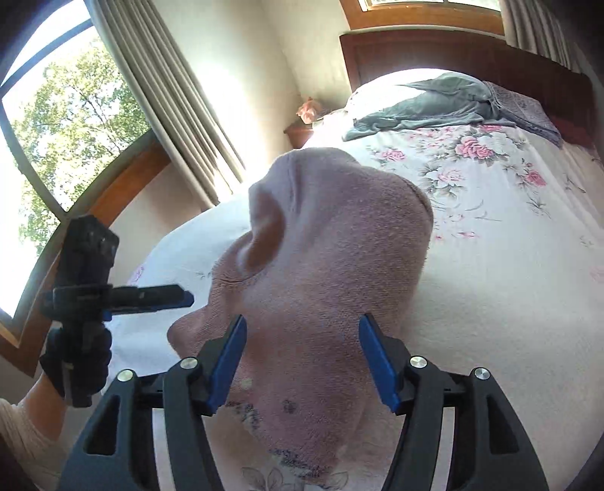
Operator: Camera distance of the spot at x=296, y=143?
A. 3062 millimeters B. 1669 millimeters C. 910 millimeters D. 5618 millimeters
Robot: B
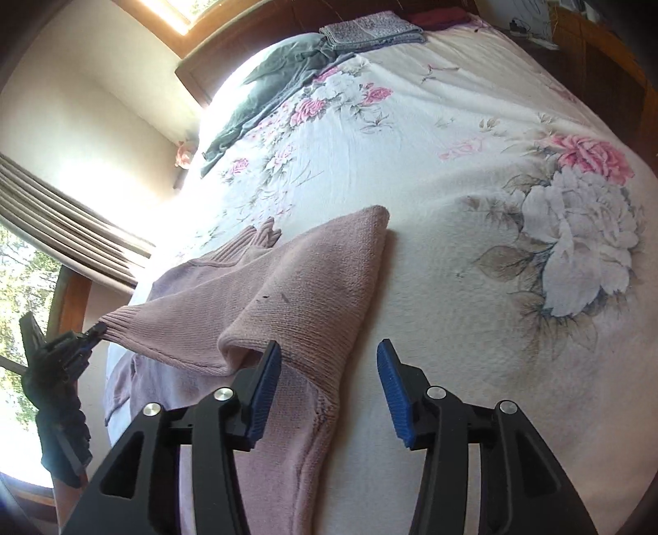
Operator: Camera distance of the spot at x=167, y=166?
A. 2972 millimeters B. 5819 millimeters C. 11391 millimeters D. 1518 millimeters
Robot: D
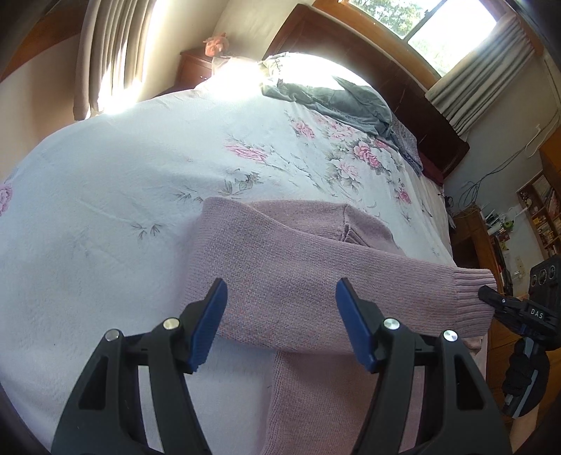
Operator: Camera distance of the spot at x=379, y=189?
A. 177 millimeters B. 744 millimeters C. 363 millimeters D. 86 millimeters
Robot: B
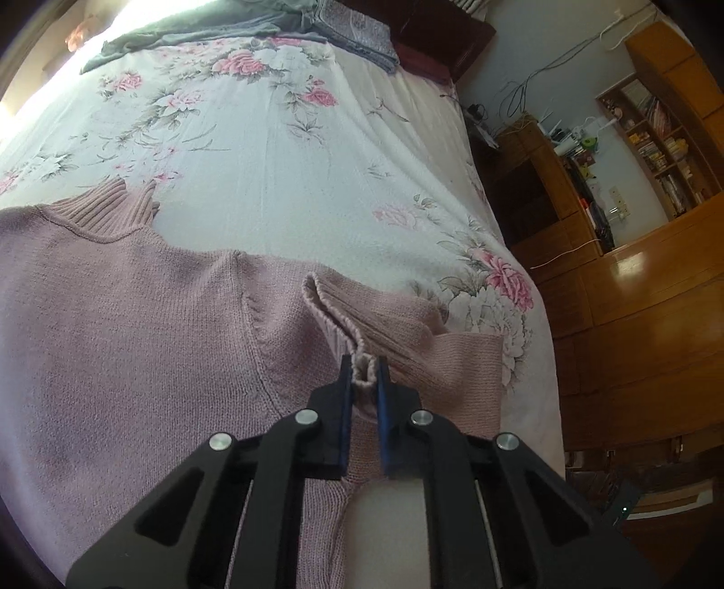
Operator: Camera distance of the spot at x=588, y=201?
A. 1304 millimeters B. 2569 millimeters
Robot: A
